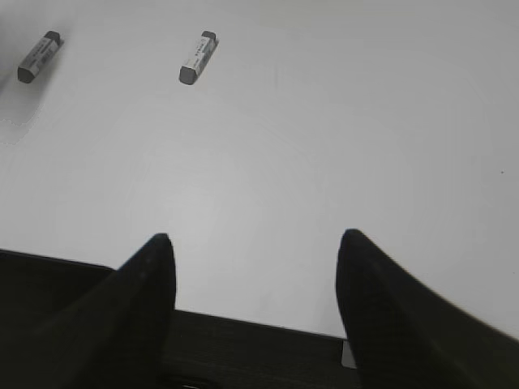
- the grey-and-white eraser at 193,66 lateral displacement from the jaws: 5.8 cm to the left
- approach-axis distance from the fingertips to the grey-and-white eraser at 193,66: 31.7 cm
- gripper-frame up/down to the grey-and-white eraser at 193,66: 1.0 cm up
